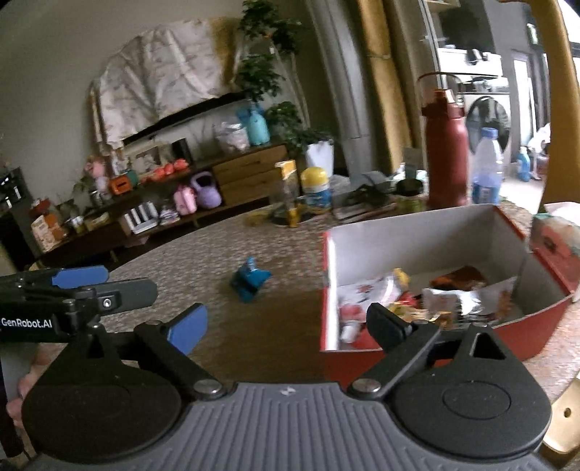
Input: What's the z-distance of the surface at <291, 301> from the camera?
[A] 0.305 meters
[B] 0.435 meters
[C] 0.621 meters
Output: B
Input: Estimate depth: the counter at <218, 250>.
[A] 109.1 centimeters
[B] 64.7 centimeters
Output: B
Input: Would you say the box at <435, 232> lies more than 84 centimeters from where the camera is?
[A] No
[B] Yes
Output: A
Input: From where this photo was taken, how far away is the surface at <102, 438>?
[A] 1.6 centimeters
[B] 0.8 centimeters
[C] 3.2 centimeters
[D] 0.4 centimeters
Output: C
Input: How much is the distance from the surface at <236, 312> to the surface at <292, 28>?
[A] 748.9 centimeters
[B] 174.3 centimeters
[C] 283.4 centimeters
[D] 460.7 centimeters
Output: B
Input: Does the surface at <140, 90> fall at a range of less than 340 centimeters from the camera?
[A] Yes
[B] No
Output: A
